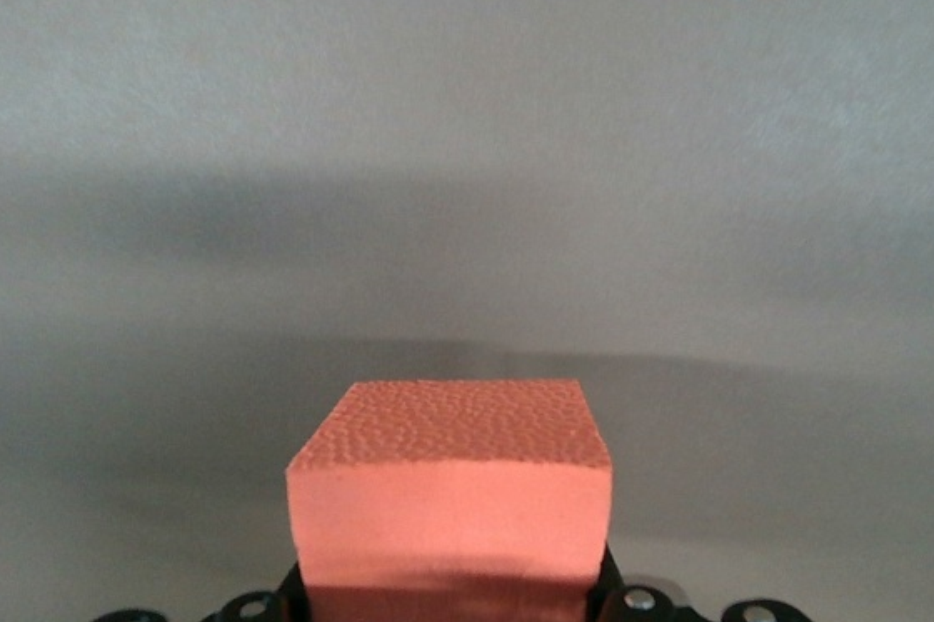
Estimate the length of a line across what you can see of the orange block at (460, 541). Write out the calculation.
True span ≈ 6.1 cm
Opposite edges: (294, 541), (604, 541)
Span in pixels = 604 − 294 = 310 px
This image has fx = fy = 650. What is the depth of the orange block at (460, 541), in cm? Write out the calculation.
Depth = focal length × true span ÷ span in pixels = 650 × 6.1 ÷ 310 = 12.8 cm
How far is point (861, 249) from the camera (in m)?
0.211
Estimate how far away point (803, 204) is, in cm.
21.0
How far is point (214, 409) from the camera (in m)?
0.237
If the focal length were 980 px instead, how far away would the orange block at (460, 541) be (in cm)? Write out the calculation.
Depth = focal length × true span ÷ span in pixels = 980 × 6.1 ÷ 310 = 19.3 cm
